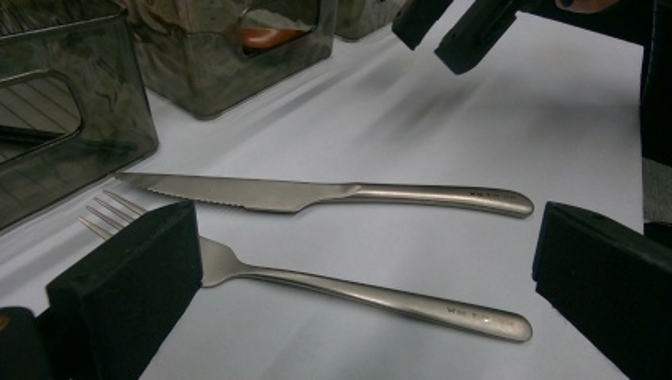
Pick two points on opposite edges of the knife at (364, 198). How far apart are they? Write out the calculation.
Actual size ~ 21.7 cm
Endpoints: (150, 190), (533, 206)
Apparent size = sqrt((533 - 150)**2 + (206 - 190)**2) = 383 px
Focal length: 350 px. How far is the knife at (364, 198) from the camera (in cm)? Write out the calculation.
Depth = focal length * actual size / apparent size = 350 * 21.7 / 383 = 19.8 cm
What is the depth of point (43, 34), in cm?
13.1
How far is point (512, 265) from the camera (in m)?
0.178
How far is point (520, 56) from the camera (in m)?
0.374
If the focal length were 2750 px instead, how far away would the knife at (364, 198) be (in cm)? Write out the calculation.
Depth = focal length * actual size / apparent size = 2750 * 21.7 / 383 = 155.8 cm
